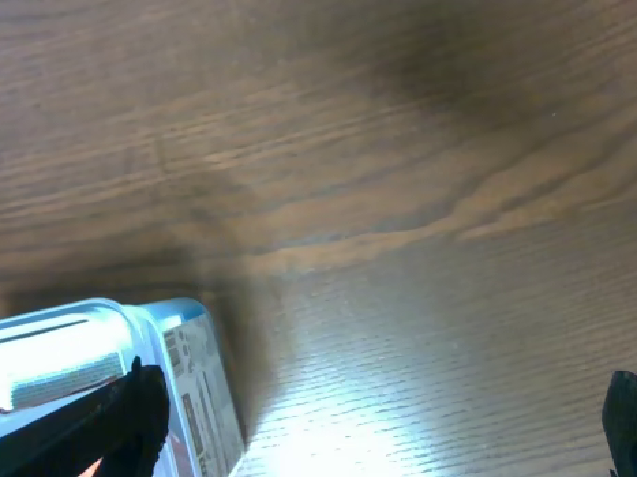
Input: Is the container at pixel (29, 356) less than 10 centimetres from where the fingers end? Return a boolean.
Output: false
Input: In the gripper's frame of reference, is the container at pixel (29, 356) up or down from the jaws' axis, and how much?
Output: 7.1 centimetres down
